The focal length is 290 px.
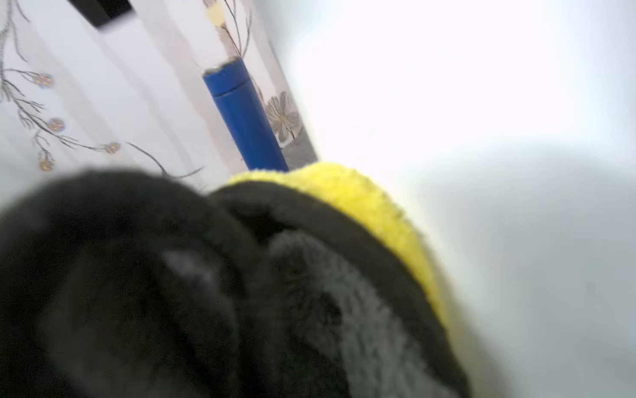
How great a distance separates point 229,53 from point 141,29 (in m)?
0.166

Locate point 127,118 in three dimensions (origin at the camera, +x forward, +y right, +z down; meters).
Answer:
(0.515, -0.356, -0.139)

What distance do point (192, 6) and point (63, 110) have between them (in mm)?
291

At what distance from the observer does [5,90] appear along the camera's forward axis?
40.4cm

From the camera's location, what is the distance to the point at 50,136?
45.0 cm

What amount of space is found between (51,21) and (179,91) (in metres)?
0.204

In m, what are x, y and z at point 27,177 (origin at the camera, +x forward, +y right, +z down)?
(0.441, -0.486, -0.034)

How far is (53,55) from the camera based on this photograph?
1.417 ft

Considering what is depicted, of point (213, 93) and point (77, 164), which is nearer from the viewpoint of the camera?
point (213, 93)

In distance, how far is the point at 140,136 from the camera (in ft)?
1.756

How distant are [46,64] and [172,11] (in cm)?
22.6

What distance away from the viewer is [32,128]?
433 mm

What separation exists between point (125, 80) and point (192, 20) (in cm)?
16.8

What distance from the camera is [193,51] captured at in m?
0.565

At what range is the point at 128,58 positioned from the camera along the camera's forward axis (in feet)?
1.633

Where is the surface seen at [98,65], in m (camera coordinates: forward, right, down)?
(0.472, -0.376, -0.212)

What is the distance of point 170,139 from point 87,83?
0.510 feet

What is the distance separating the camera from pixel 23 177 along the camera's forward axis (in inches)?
17.21

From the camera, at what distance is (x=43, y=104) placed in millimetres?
435
